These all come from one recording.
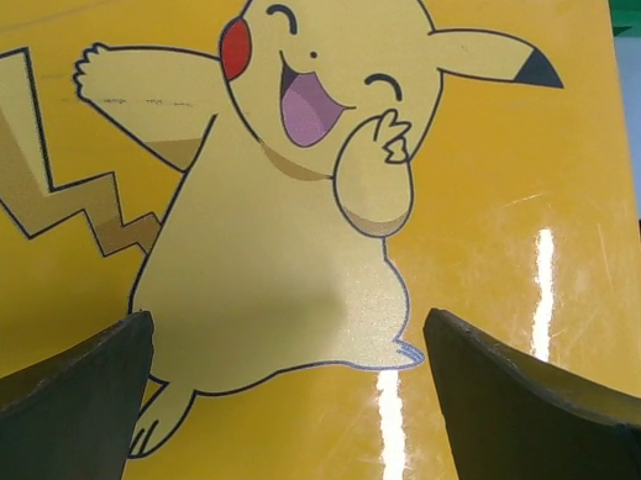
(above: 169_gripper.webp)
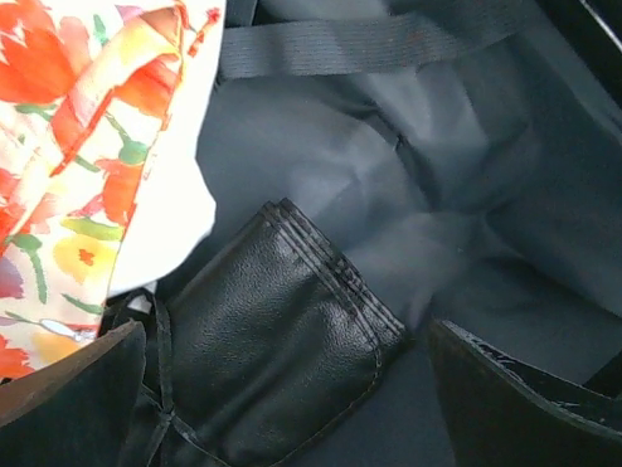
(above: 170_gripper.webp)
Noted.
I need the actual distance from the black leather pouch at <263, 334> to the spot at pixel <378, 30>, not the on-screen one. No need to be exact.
15 centimetres

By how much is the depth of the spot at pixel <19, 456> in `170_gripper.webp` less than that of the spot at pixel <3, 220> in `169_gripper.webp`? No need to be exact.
6 centimetres

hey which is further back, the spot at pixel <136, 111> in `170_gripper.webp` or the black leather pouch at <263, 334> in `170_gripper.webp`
The black leather pouch at <263, 334> in `170_gripper.webp`

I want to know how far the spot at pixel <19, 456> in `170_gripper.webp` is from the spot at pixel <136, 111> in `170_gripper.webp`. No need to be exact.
13 centimetres

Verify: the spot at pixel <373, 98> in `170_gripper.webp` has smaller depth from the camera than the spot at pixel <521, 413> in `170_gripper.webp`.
Nope

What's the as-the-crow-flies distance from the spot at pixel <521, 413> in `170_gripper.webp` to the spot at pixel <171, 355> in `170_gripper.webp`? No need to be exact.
19 centimetres

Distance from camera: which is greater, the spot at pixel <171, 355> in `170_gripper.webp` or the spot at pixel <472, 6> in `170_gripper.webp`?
The spot at pixel <171, 355> in `170_gripper.webp`

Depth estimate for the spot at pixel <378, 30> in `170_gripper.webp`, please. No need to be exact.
22 centimetres

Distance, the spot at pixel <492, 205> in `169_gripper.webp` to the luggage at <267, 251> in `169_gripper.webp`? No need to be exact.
10 centimetres

